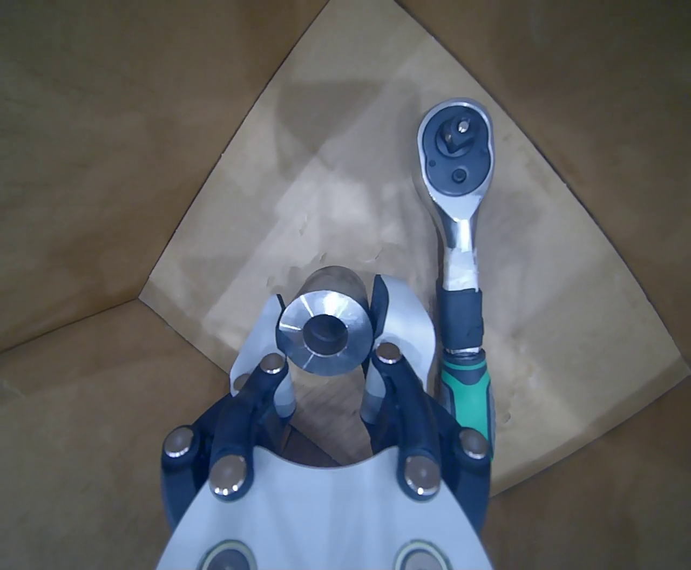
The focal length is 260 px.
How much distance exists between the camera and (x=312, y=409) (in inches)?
7.08

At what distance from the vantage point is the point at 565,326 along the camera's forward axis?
138 mm

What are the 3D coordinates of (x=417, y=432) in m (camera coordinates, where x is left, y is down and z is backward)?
(-0.020, 0.038, -0.065)

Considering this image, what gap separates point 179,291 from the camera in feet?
0.544

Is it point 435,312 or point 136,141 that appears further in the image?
point 435,312

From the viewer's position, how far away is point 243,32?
0.088 metres

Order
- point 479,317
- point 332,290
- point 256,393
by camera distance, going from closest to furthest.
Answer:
point 256,393 → point 332,290 → point 479,317

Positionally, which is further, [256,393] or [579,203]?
[579,203]

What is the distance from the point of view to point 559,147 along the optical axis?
10.4 centimetres

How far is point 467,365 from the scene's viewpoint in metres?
0.135

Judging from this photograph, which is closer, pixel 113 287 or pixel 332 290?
pixel 332 290

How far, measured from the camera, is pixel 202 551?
4.5 centimetres

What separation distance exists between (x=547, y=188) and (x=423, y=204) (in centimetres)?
5.9

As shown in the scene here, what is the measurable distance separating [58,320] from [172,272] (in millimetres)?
59

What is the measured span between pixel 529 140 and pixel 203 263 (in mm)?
185

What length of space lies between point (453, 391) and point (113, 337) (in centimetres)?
19.2

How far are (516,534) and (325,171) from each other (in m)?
0.252

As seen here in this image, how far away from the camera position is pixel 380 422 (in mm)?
83

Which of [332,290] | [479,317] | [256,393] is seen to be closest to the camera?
[256,393]

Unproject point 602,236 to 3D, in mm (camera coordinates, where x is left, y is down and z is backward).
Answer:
(-132, -23, -123)

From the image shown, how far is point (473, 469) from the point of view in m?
0.061

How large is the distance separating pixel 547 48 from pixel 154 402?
22.1 cm

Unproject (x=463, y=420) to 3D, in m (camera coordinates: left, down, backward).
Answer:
(-0.068, 0.077, -0.141)
